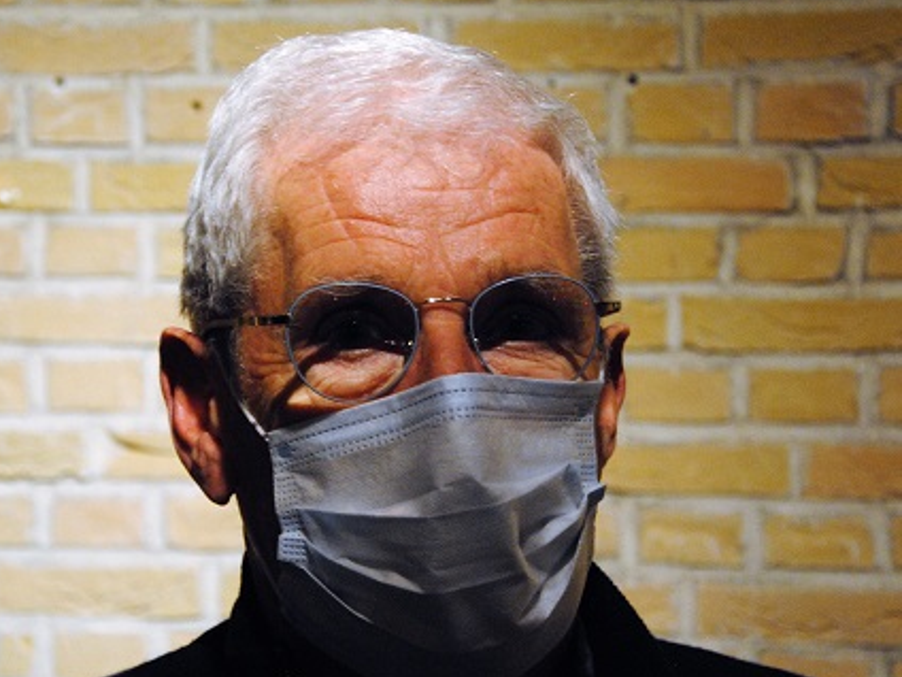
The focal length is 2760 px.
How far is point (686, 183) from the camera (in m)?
2.70
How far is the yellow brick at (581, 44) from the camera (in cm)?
271.6
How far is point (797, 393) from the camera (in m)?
2.51
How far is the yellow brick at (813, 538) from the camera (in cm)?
254.6
